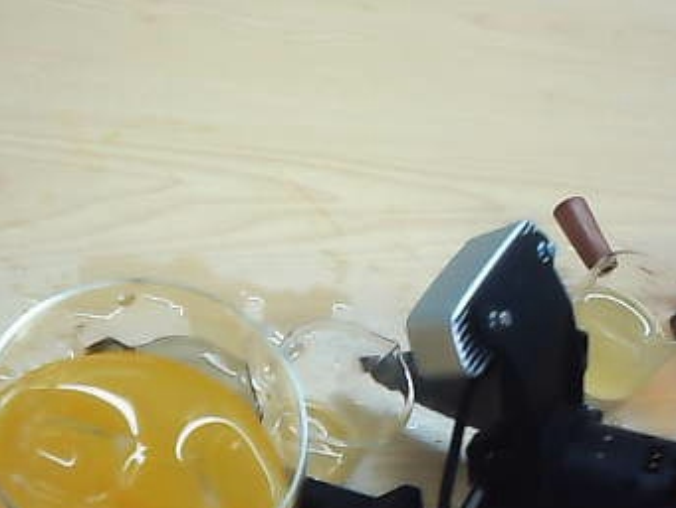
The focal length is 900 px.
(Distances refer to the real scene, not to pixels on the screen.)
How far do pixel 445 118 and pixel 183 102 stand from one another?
0.575ft

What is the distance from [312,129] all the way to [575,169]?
18.4cm

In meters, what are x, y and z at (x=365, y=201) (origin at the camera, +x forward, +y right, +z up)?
(0.525, 0.016, 0.031)

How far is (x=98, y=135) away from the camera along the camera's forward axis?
49.1 cm

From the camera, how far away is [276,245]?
48.1 cm

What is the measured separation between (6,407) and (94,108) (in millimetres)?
334

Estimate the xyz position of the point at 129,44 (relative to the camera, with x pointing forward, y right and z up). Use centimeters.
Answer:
(54.8, -12.7, 12.7)

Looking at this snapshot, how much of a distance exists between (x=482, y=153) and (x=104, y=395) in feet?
1.379

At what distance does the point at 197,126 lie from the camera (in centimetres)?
52.2

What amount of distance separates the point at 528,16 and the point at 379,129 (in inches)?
8.40

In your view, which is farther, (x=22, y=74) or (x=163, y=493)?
(x=22, y=74)

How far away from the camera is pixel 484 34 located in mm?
678

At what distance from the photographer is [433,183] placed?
1.818 ft

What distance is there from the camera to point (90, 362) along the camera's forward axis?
0.698 ft

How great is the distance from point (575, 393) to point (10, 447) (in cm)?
21.3

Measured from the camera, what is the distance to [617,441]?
31.1cm

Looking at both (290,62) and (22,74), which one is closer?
(22,74)

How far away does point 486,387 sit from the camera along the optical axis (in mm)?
302

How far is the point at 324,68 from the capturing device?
593mm

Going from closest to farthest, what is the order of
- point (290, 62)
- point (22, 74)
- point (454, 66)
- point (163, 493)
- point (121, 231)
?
point (163, 493) < point (121, 231) < point (22, 74) < point (290, 62) < point (454, 66)

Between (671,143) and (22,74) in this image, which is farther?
(671,143)

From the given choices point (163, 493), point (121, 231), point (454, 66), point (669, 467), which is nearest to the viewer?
point (163, 493)

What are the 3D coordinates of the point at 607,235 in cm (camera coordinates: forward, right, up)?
(57.5, 16.9, 1.2)
